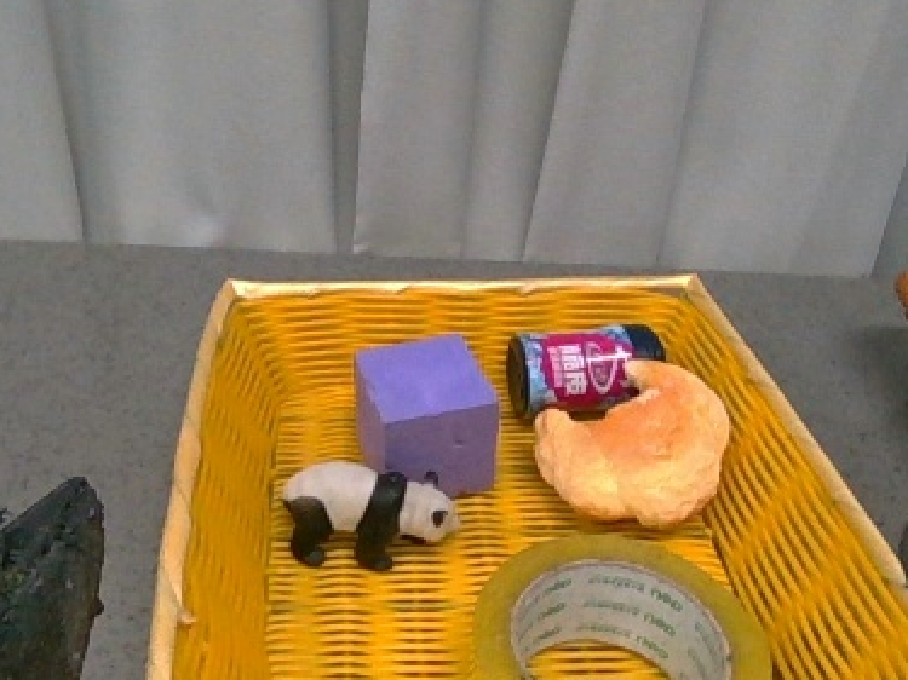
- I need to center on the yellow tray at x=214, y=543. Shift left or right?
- left
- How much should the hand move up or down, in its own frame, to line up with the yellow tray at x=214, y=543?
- down: 20.8 cm
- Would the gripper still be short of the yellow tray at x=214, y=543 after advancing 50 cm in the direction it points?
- no
